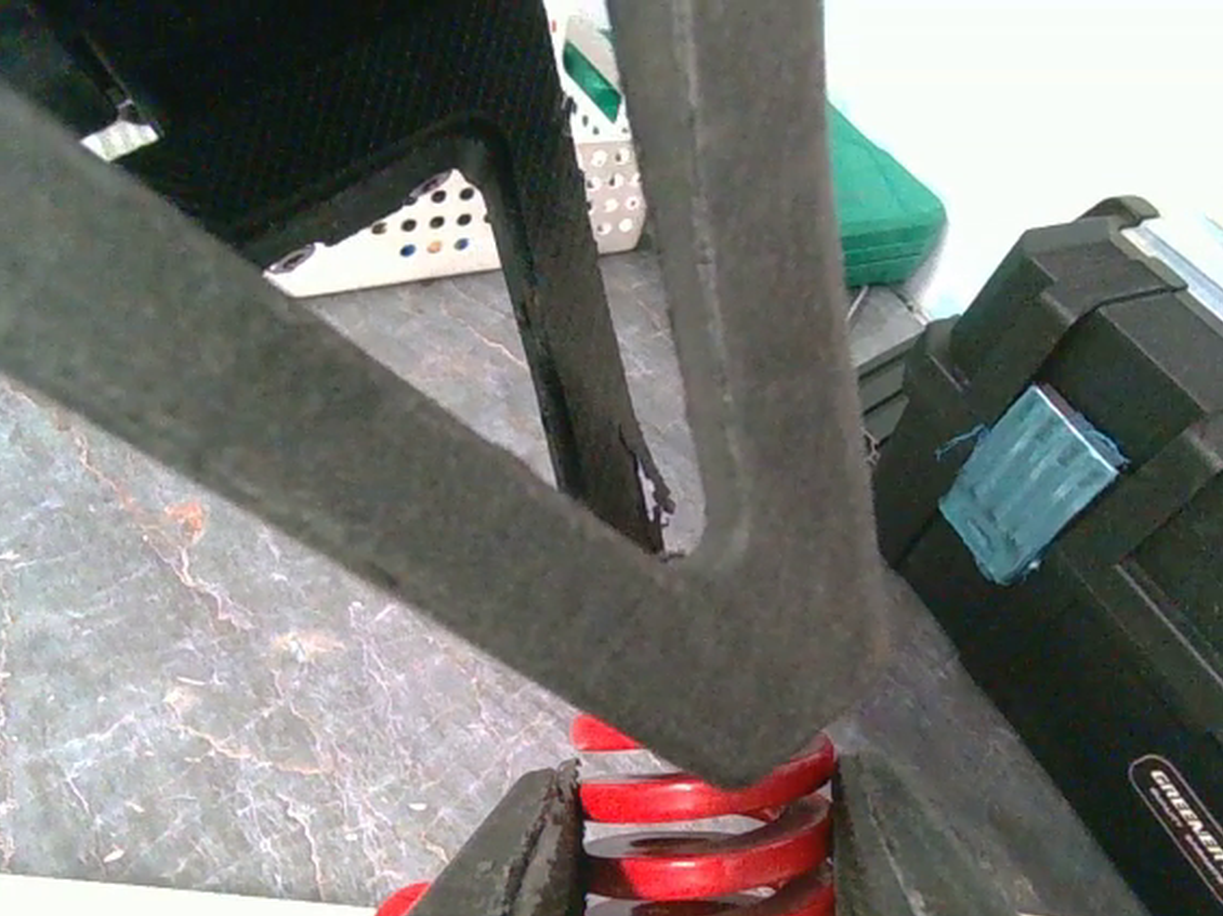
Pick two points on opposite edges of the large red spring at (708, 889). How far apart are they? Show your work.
Physical size ≈ 2.5 cm
Edge pixels: (589, 891), (831, 887)
Apparent size = √((831 − 589)² + (891 − 887)²) = 242 px
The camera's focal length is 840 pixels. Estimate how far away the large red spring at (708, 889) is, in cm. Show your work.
Distance = focal length × physical size ÷ apparent size = 840 × 2.5 ÷ 242 = 8.7 cm
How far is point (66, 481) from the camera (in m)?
0.330
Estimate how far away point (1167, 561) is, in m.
0.284
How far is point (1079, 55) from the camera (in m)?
0.463
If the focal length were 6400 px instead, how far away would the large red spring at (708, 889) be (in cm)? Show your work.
Distance = focal length × physical size ÷ apparent size = 6400 × 2.5 ÷ 242 = 66.1 cm
